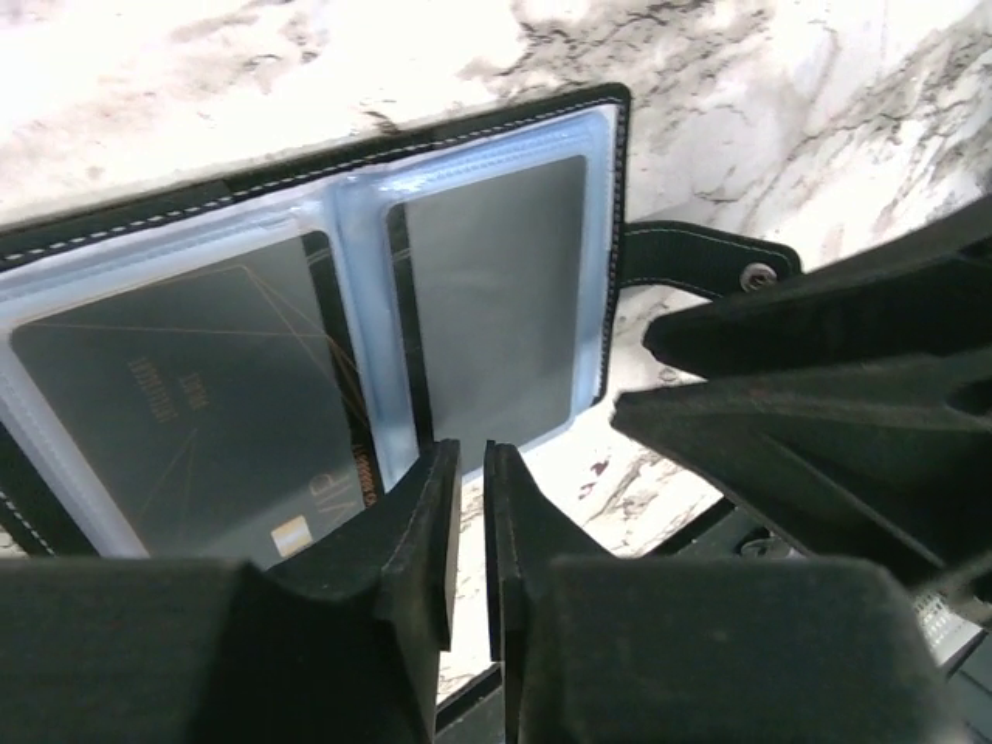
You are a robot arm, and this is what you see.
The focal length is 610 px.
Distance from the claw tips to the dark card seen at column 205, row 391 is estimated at 62 mm.
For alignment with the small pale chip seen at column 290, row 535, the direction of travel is left.
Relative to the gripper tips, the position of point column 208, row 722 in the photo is lower.
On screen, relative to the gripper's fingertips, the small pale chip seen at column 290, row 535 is lower.
